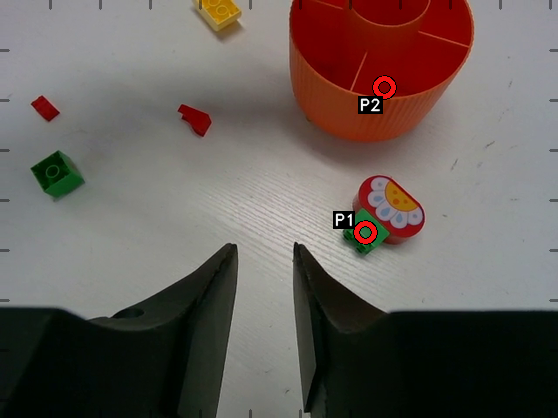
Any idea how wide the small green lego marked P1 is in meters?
0.031 m
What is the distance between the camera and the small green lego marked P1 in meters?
0.291 m
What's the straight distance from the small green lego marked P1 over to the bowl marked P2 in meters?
0.138 m
